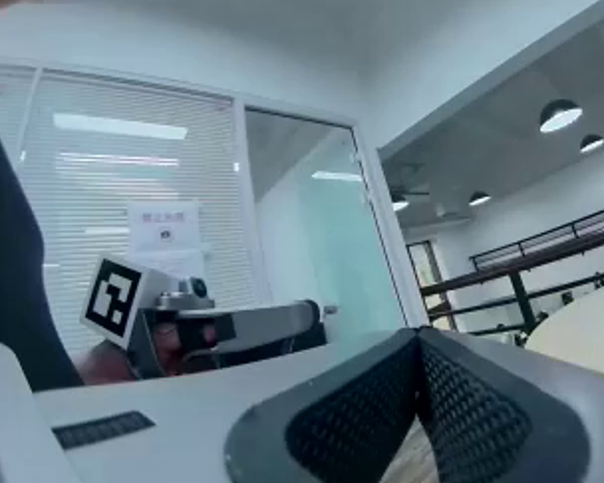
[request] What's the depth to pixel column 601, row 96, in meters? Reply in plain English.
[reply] Looks like 3.83 m.
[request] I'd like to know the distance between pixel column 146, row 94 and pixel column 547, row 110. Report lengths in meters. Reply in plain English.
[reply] Roughly 3.61 m in a straight line.
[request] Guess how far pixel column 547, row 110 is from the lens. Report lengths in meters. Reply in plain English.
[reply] Roughly 2.26 m.
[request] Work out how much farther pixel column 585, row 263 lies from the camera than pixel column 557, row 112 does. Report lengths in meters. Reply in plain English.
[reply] Estimated 3.06 m.
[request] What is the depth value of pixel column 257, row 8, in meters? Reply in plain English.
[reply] About 2.13 m.
